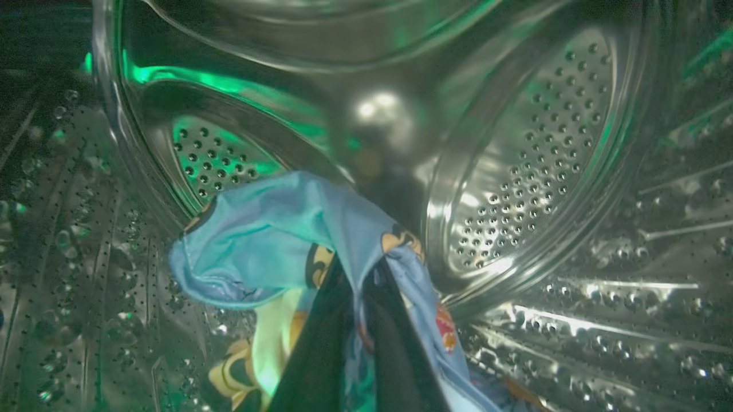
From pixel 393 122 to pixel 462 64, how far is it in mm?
72

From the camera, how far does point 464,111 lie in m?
0.251

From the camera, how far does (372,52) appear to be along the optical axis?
0.219 metres

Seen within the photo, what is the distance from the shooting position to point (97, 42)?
0.209 metres

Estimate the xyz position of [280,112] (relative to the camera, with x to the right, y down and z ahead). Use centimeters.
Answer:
(-8.1, -10.4, 25.9)

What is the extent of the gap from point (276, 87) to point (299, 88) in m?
0.021

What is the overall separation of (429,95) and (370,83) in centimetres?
5.3

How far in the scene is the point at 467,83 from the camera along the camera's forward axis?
237 millimetres

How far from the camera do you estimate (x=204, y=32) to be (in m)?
0.215

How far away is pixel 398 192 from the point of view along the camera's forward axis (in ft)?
0.936

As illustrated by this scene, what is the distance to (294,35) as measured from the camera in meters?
0.213

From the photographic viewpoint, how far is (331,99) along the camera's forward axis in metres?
0.247

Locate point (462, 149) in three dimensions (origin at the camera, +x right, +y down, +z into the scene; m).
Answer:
(0.094, -0.071, 0.271)

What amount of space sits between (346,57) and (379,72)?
30 millimetres

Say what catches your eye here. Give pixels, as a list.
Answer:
- clothes [263, 240]
- steel drum [515, 172]
